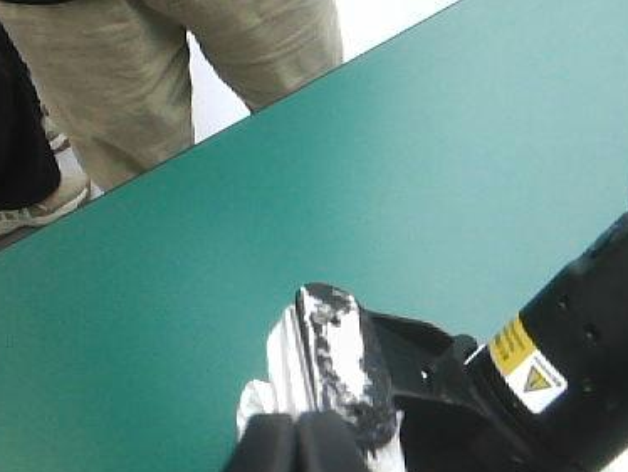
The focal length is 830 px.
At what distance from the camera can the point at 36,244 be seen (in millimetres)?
686

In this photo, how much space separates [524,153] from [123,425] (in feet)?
1.151

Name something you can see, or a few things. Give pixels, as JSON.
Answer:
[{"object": "T-shirt", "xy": [293, 375]}]

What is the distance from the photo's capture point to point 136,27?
2.911 feet

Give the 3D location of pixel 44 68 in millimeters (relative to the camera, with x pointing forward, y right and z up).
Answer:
(916, -297, 185)

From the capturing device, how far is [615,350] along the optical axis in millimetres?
297

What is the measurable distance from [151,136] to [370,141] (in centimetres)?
42.0

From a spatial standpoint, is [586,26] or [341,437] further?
[586,26]

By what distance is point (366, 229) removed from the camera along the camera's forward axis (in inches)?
24.33

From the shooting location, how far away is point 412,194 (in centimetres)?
62.7

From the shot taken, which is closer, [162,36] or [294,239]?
[294,239]

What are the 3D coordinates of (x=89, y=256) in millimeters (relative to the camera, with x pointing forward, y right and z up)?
(666, -181, -16)

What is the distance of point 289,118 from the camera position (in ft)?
2.305

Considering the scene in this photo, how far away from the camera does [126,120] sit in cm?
97.1

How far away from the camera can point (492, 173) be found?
621 millimetres

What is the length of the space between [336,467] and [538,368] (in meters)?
0.233

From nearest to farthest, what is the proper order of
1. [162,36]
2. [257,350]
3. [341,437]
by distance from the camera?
[341,437] < [257,350] < [162,36]

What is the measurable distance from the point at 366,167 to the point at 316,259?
0.090 metres
